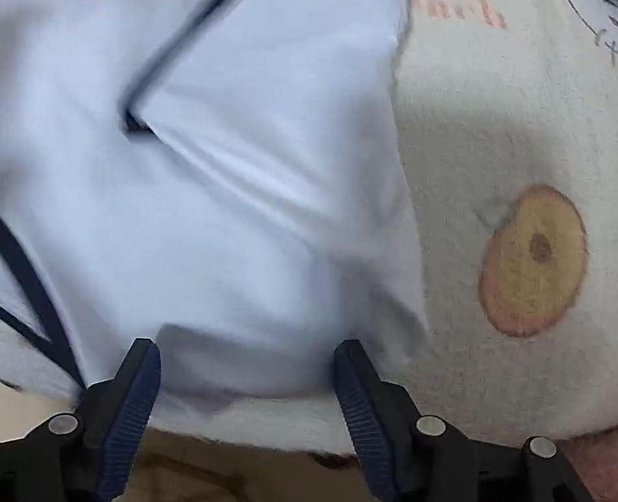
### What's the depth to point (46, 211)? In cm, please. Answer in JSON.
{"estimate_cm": 11.5}

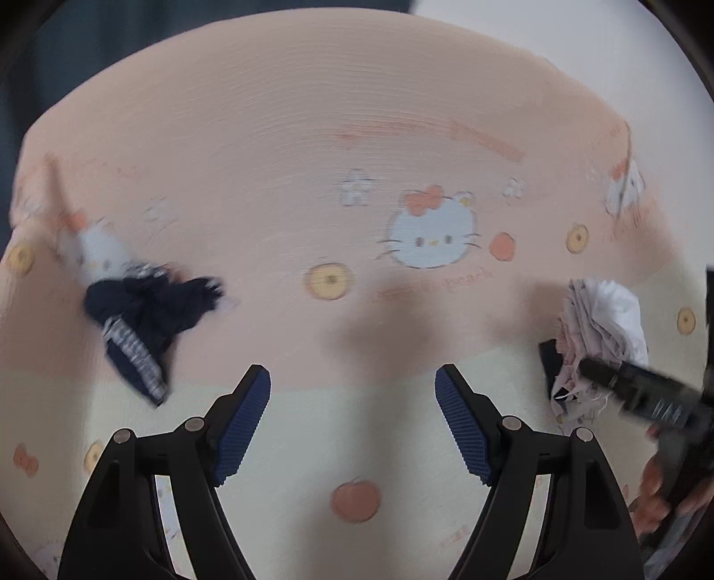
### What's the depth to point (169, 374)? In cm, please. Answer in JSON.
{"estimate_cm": 32.8}

